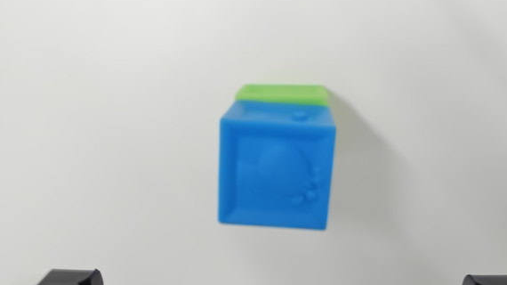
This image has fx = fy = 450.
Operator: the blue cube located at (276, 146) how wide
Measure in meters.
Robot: 0.053
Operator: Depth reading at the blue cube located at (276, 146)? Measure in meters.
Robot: 0.211
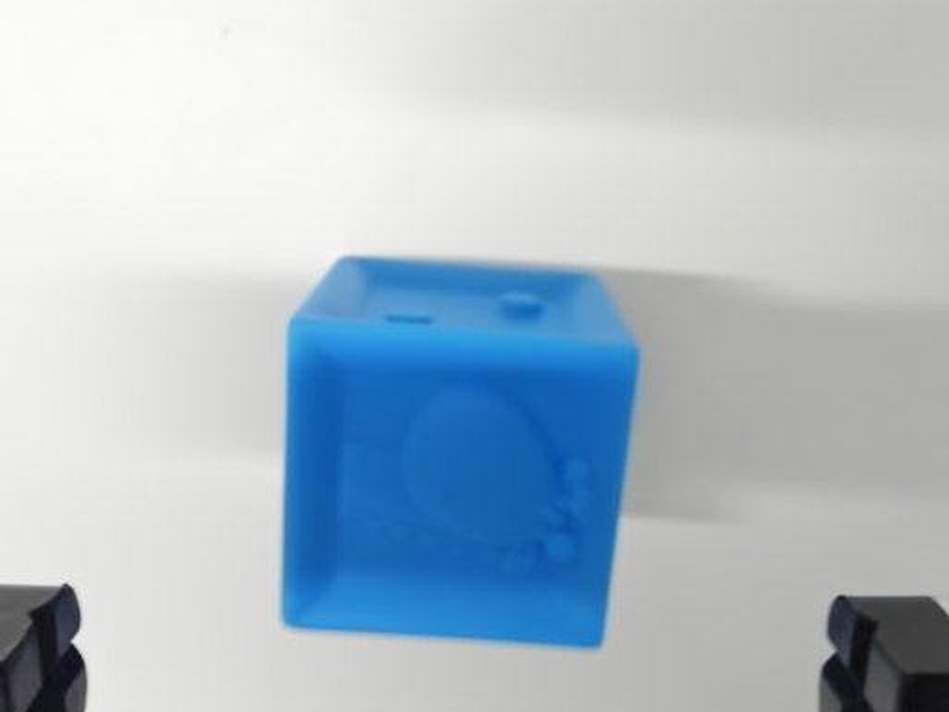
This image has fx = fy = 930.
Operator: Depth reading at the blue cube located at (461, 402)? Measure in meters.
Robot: 0.142
